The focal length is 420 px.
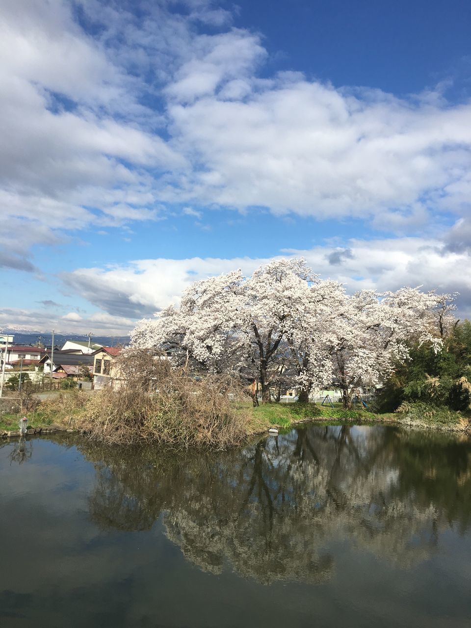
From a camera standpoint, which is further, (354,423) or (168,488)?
(354,423)

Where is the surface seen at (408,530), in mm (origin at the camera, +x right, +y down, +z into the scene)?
(4624, 5778, 11117)

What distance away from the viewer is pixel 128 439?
18.3m

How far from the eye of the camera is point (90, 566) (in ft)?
27.5

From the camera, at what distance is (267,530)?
418 inches

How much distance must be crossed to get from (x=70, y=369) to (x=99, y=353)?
5864mm

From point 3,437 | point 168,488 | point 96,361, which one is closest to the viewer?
point 168,488

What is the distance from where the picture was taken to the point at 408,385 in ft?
103

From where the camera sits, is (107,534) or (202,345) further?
(202,345)

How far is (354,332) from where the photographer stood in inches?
1195

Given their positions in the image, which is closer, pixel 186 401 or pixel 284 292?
pixel 186 401

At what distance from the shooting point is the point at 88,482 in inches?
526

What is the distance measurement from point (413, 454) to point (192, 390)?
11396 mm

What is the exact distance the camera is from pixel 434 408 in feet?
100

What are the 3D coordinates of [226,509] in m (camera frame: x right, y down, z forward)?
(-0.26, 5.57, 11.85)

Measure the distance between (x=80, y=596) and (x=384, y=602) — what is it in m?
5.55

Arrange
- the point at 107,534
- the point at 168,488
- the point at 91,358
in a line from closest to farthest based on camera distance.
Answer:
the point at 107,534 → the point at 168,488 → the point at 91,358

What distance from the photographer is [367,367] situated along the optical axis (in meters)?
29.7

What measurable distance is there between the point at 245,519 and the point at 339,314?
22.9 metres

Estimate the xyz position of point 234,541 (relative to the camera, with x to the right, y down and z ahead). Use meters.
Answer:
(-0.02, 5.41, 9.90)

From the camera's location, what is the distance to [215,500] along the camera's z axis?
492 inches

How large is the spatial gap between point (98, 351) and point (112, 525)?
52589mm

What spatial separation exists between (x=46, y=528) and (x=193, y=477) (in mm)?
5654
